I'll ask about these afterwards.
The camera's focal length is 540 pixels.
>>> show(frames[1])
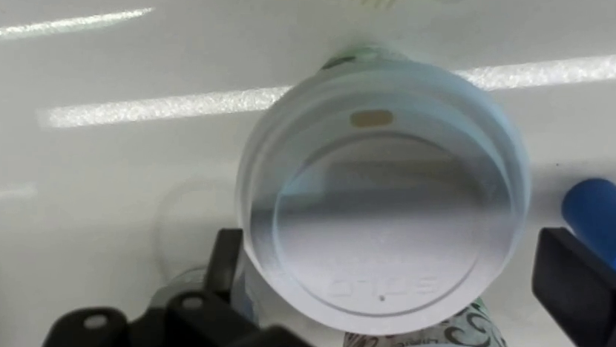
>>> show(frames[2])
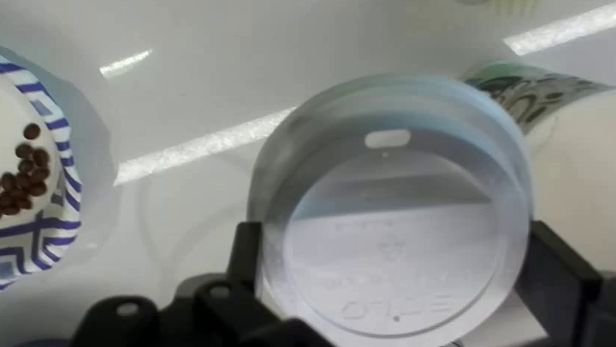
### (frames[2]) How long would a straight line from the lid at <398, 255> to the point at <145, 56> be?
19.4 cm

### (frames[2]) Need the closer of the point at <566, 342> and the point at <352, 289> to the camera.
the point at <566, 342>

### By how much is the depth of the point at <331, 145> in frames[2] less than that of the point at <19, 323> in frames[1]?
20.5 cm

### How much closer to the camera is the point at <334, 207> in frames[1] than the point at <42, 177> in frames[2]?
15.2 cm

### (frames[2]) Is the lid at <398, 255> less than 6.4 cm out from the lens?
no

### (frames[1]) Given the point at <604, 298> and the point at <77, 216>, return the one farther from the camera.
the point at <77, 216>

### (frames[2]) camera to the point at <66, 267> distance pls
33.6 cm

